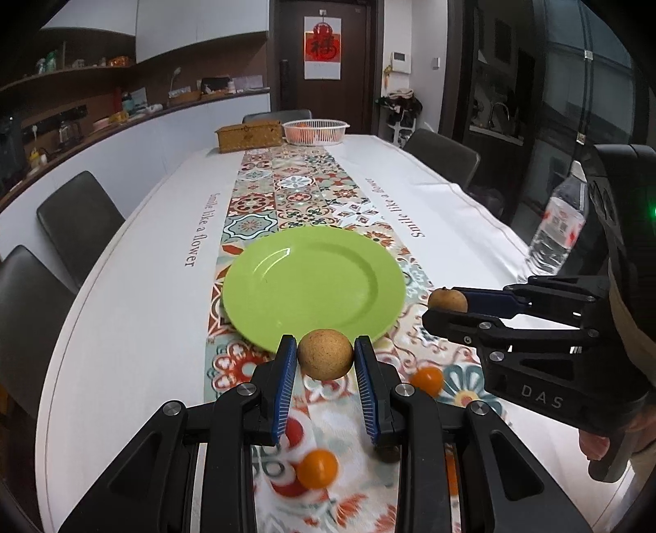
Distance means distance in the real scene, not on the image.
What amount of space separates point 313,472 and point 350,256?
26.8 cm

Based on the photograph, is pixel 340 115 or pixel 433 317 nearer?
pixel 433 317

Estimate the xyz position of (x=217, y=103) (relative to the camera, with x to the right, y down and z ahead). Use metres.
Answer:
(-0.766, -1.245, 1.360)

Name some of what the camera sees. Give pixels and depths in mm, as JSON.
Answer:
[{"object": "brown woven box", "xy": [250, 137], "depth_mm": 822}, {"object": "round lime-green plastic plate", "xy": [314, 289], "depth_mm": 305}, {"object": "patterned tile-print runner", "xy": [287, 193], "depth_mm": 524}, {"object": "tabletop", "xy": [135, 287], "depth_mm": 309}, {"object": "white plastic basket", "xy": [316, 131], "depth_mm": 827}]

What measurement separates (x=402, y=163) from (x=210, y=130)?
150.4 cm

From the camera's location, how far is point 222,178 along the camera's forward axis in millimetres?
615

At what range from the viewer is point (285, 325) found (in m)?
0.263

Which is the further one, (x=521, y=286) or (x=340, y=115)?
(x=340, y=115)

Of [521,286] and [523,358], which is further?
[521,286]

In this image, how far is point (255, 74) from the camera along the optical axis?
1439 mm

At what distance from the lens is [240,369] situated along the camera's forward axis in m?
0.229

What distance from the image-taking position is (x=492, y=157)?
1.726 meters

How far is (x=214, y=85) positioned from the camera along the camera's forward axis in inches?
54.91

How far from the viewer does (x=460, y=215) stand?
47.8cm

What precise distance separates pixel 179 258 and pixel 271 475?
0.340 meters

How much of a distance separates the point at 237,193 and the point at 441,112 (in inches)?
69.36

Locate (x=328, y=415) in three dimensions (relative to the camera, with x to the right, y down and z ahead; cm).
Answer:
(0.3, 12.0, 19.9)

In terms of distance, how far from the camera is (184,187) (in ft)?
1.960
